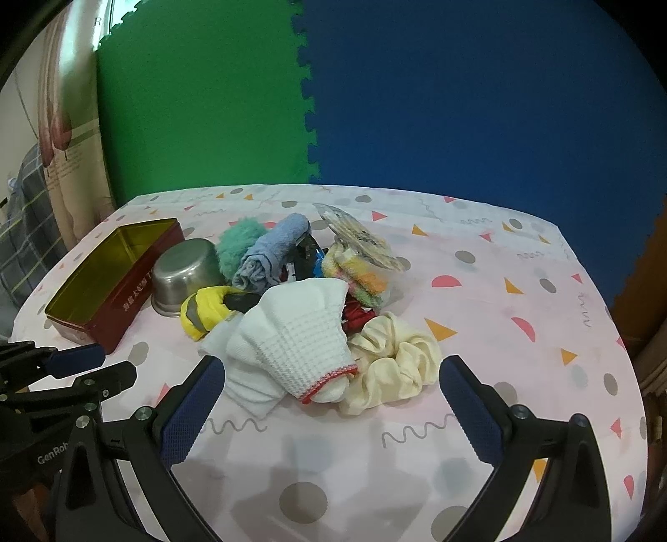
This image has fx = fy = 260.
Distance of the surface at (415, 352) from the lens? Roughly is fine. approximately 19cm
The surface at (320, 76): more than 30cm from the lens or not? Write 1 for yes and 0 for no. 1
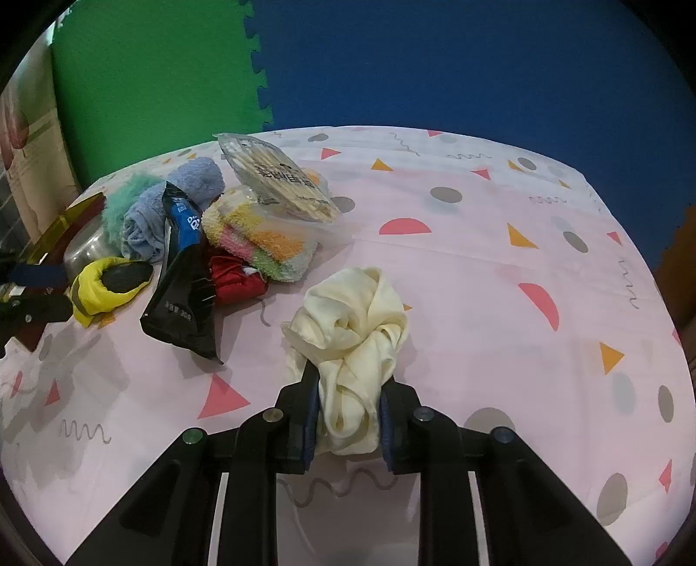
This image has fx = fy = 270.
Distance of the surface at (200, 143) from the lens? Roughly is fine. approximately 43cm
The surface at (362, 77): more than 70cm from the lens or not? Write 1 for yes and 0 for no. 0
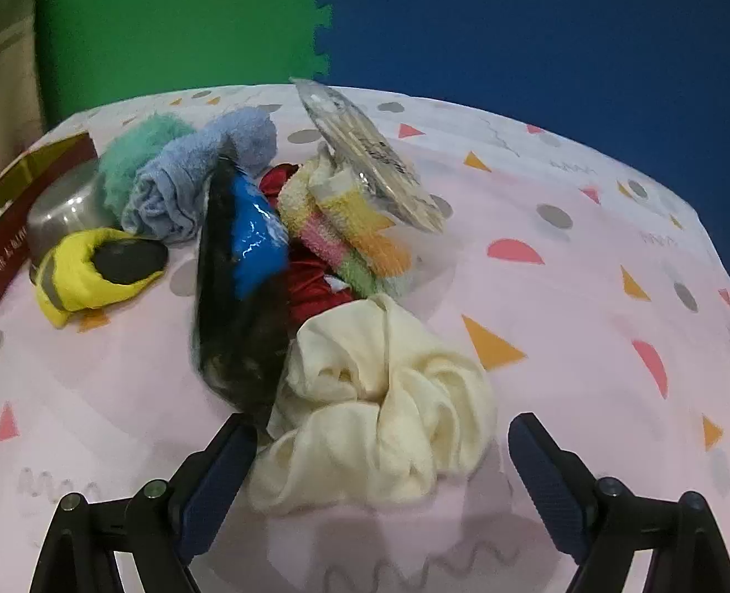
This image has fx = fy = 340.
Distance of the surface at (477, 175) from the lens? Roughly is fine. approximately 25cm
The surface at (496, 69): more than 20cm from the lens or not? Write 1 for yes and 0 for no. 1
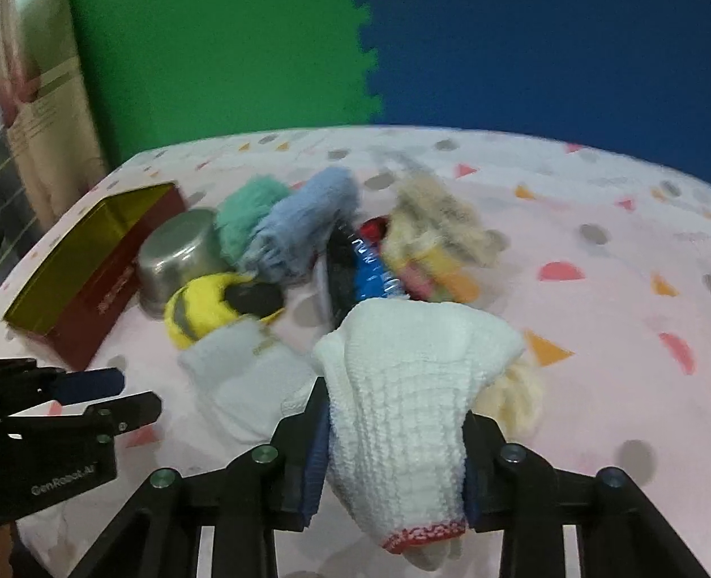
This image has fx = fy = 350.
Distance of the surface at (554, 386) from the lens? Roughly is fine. approximately 17cm
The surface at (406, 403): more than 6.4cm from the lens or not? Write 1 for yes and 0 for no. 1
